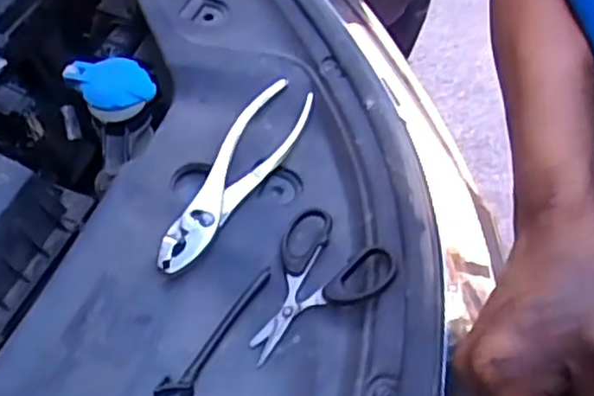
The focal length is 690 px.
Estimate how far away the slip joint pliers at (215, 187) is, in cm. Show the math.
Edges: (288, 84), (162, 272)
Real size across the line of sight ~ 17.2 cm
Size in the image = sqrt((288 - 162)**2 + (272 - 84)**2) = 226 px
Distance = focal length * real size / size in the image = 690 * 17.2 / 226 = 52.5 cm
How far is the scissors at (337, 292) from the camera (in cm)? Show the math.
Edges: (249, 346), (393, 258)
Real size across the line of sight ~ 11.2 cm
Size in the image = sqrt((393 - 249)**2 + (346 - 258)**2) = 169 px
Distance = focal length * real size / size in the image = 690 * 11.2 / 169 = 45.7 cm
